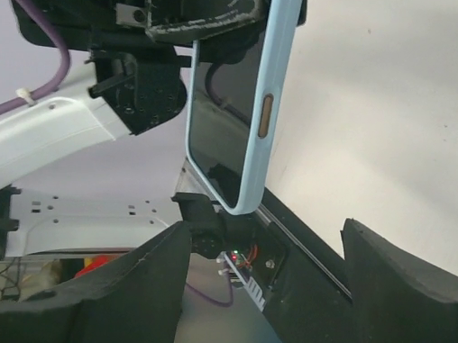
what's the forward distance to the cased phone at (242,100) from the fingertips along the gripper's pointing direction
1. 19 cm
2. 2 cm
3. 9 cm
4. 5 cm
4.
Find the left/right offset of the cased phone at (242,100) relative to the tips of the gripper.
left: 1 cm
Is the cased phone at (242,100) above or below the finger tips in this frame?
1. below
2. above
2.
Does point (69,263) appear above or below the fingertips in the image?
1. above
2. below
2.
